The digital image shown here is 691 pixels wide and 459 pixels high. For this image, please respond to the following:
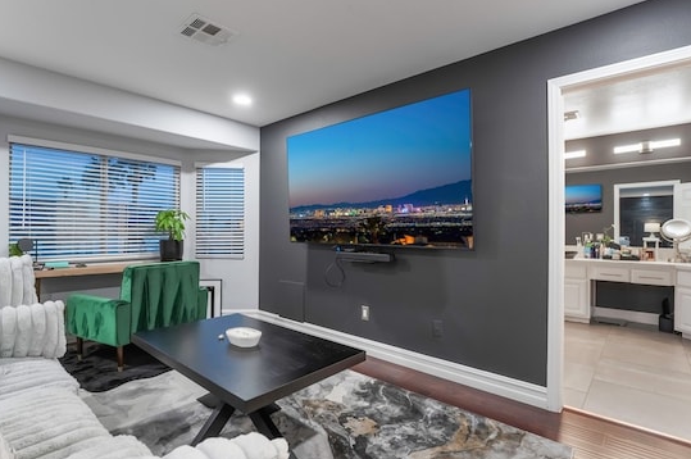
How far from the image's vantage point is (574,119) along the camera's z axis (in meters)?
3.98

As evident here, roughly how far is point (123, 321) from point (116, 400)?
0.69 m

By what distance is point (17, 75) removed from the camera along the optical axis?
9.32 ft

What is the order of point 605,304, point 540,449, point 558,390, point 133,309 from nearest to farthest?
point 540,449 → point 558,390 → point 133,309 → point 605,304

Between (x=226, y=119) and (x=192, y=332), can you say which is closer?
(x=192, y=332)

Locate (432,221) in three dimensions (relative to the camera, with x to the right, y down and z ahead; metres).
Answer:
(0.69, -0.07, 2.78)

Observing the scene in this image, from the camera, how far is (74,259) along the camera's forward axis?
3.82 m

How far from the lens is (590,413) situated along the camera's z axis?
227 centimetres

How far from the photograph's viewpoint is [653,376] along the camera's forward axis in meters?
2.84

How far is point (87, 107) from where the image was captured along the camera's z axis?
3181 mm

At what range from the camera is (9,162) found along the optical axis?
3.40 metres

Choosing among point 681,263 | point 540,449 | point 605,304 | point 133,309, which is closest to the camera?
point 540,449

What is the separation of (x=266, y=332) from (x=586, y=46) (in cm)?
279

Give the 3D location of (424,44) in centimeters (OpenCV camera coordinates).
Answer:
(58, -133, 252)

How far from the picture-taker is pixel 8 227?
3378 millimetres

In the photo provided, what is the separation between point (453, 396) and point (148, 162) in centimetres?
412

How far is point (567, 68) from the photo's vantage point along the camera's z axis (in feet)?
7.46

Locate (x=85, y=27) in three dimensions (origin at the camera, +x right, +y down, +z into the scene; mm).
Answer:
(-1704, -1325, 2356)

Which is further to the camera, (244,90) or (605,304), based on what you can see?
(605,304)

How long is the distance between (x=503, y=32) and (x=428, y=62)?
60cm

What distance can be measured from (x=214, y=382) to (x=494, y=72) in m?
2.70

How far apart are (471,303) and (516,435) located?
920 mm

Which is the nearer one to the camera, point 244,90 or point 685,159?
point 244,90
